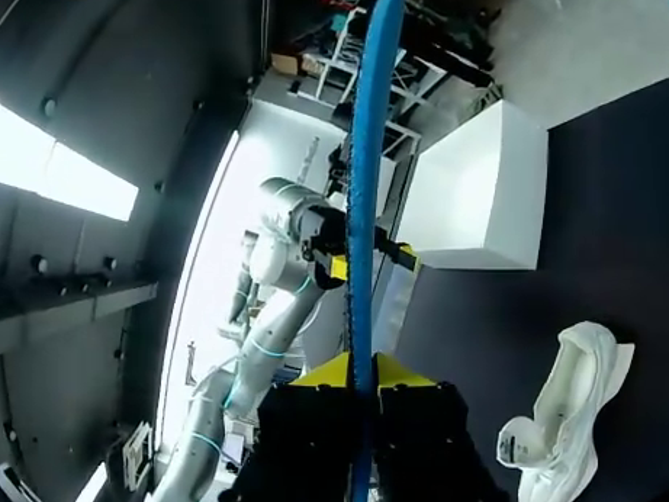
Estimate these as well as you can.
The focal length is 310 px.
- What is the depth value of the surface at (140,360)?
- 424.5 cm
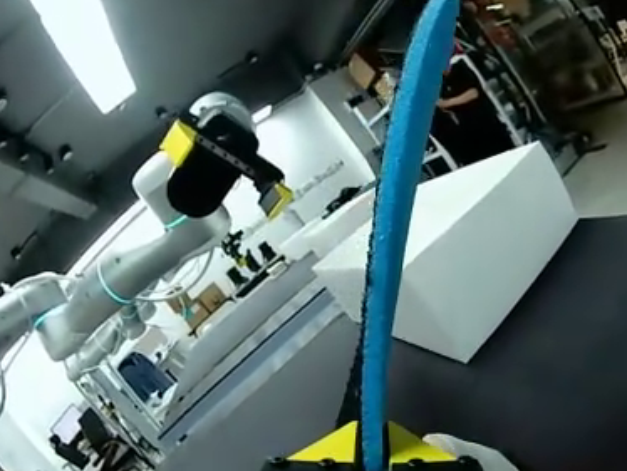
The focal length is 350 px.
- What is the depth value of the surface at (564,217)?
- 42.0 cm
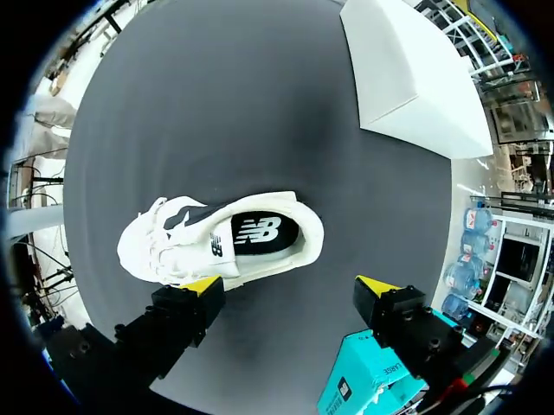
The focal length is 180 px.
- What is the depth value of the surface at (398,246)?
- 30.4 cm
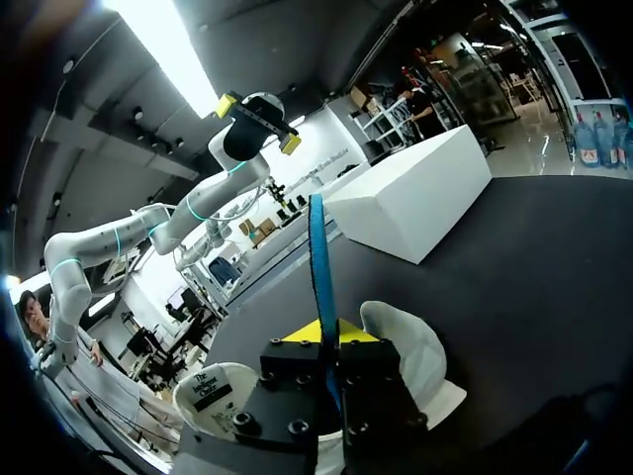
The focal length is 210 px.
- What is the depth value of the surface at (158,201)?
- 373.0 cm
